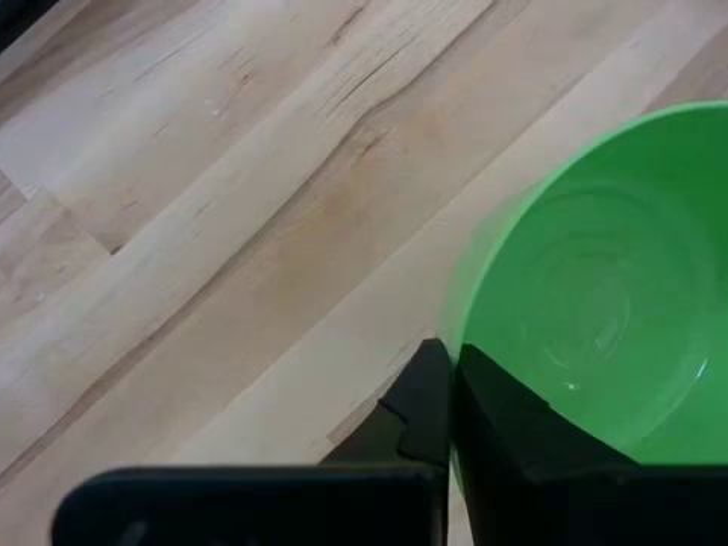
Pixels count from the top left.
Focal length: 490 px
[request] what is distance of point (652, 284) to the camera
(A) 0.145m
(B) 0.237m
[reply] A
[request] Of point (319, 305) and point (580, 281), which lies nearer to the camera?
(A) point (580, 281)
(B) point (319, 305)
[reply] A
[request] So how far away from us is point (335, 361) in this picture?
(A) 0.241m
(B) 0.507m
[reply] A
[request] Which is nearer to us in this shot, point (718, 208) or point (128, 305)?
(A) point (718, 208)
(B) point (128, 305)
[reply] A
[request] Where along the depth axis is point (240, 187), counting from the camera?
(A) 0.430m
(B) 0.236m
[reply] B
